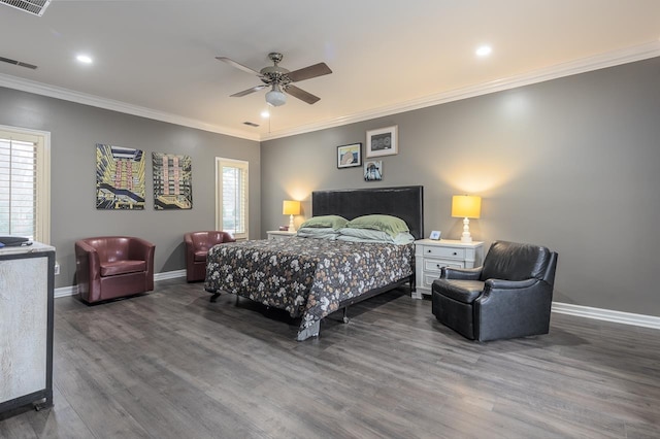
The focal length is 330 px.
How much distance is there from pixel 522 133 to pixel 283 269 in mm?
3333

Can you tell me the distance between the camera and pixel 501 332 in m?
2.99

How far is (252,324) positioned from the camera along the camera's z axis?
11.4ft

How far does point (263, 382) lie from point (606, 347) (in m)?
2.89

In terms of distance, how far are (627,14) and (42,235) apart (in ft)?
22.3

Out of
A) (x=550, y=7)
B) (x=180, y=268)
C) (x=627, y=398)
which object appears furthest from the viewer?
(x=180, y=268)

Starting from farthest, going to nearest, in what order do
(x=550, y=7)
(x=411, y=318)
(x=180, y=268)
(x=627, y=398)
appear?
1. (x=180, y=268)
2. (x=411, y=318)
3. (x=550, y=7)
4. (x=627, y=398)

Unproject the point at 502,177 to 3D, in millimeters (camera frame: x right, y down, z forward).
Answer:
(2219, -537, 4254)

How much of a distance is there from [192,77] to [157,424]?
12.2 ft

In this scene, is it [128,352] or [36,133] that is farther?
[36,133]

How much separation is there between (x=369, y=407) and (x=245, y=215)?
17.8 feet

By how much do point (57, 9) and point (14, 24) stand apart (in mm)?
561

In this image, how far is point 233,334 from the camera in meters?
3.20

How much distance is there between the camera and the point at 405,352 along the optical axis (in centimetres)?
277

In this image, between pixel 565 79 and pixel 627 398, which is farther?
pixel 565 79

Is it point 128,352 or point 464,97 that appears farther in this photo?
point 464,97

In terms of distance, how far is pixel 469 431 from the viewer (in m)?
1.78

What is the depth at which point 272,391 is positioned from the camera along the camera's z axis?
220 cm

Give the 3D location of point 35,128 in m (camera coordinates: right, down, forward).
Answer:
(-3.85, -1.19, 4.33)

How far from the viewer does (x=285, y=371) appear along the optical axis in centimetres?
246

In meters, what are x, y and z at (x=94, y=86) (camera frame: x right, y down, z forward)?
(-3.11, -1.76, 4.36)

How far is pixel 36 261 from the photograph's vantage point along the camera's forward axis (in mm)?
1968

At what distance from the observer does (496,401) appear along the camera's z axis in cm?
206
